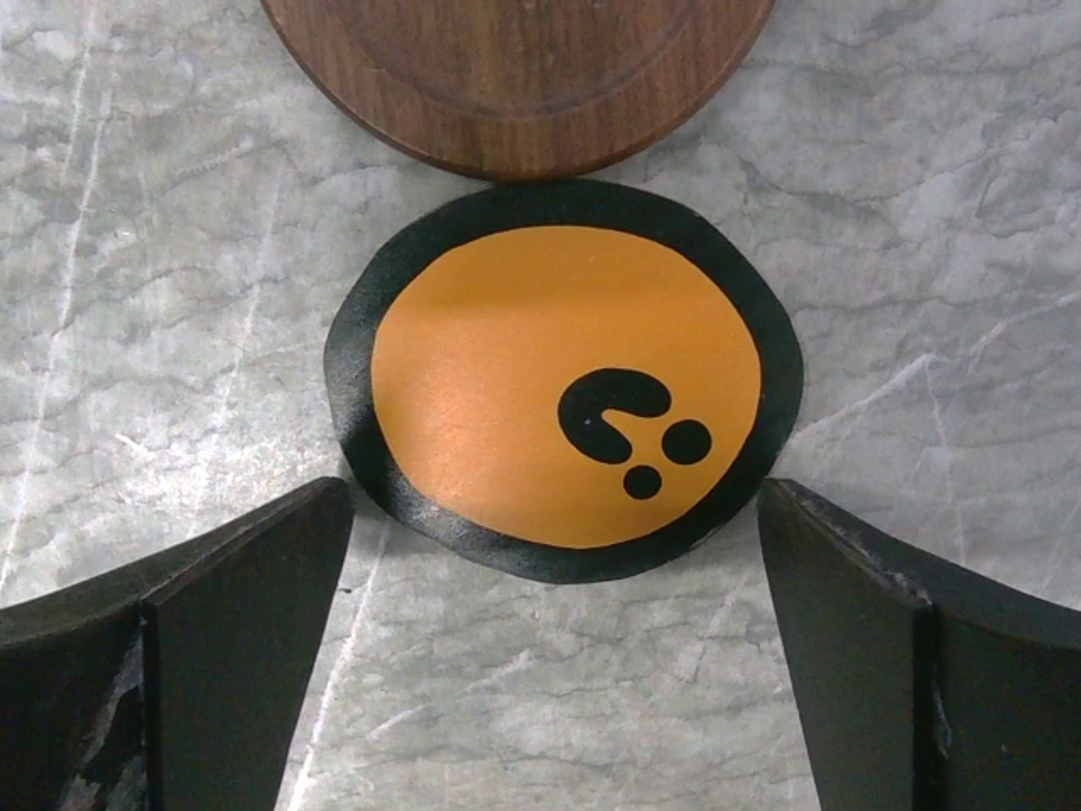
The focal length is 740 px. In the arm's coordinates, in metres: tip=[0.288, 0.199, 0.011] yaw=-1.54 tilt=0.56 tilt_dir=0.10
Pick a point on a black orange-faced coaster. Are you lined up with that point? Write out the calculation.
Black orange-faced coaster: at (564, 370)
Going straight down, the gripper lands at: (552, 493)
Gap right in the picture ≈ 0.003 m
Gap up in the picture ≈ 0.026 m
Picture right, in the arm's axes = (cos(yaw), sin(yaw)) = (cos(-1.54), sin(-1.54)) = (0.031, -1.000)
Picture up, in the arm's axes = (-sin(yaw), cos(yaw)) = (1.000, 0.031)
Move = gap right × picture right + gap up × picture up = 0.003 × (0.031, -1.000) + 0.026 × (1.000, 0.031) = (0.026, -0.002) m
Goal = tip + move = (0.288, 0.199) + (0.026, -0.002) = (0.314, 0.197) m
Distance to move = √(0.026² + (-0.002)²) = 0.026 m
Lined up (within 0.02 m)? 0.026 ≥ 0.02, so no
